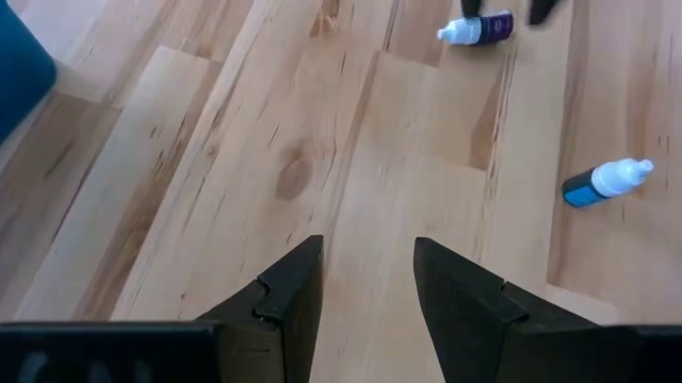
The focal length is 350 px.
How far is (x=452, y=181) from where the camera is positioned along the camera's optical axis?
208 millimetres

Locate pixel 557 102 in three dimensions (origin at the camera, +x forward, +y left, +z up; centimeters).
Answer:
(23.1, -14.4, 6.2)

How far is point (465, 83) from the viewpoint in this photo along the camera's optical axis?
8.99 inches

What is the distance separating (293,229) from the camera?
19.2 centimetres

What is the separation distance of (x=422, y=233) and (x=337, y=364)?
0.08m

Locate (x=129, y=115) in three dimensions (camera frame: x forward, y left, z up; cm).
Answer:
(20.2, 12.7, 4.7)

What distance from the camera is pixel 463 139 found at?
0.22 m

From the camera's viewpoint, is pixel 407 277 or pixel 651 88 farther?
pixel 651 88

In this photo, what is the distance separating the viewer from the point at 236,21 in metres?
0.23

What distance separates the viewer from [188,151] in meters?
0.20

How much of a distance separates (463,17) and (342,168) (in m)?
0.13

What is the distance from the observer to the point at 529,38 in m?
0.24

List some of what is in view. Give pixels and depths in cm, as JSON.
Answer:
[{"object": "purple bottle", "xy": [475, 26], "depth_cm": 22.1}]

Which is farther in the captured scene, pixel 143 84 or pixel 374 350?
pixel 143 84

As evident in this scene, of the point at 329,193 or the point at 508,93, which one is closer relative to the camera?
the point at 329,193

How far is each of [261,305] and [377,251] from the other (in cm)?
13.5

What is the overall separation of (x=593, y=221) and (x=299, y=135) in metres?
0.19

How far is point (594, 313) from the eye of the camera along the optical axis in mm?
193
